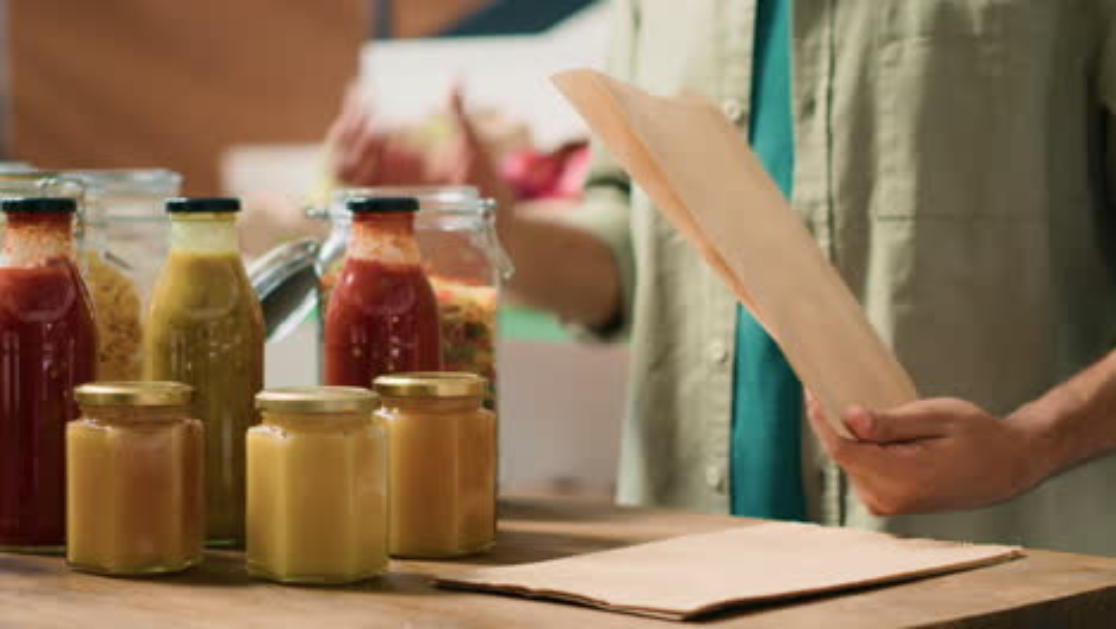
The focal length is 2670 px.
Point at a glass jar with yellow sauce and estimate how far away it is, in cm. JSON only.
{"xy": [318, 487], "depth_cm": 138.2}
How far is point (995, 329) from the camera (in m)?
1.858
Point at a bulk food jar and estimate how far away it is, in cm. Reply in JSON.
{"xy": [444, 265], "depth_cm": 169.4}
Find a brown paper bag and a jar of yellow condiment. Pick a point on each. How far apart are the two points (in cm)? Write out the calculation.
Brown paper bag: at (730, 570), depth ≈ 139.0 cm
Jar of yellow condiment: at (134, 480), depth ≈ 140.4 cm
Gap in the image plane ≈ 31.6 cm
Depth gap = 140.4 − 139.0 = 1.4 cm
Straight-line distance = √(gap in the image plane² + depth gap²) = √(31.6² + 1.4²) = 31.6 cm
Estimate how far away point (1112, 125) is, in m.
1.836
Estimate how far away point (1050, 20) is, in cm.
183.0
